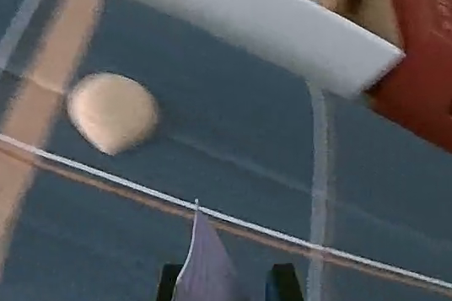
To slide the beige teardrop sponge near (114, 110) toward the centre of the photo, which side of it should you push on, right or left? left
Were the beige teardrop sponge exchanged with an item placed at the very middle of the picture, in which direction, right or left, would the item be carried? left
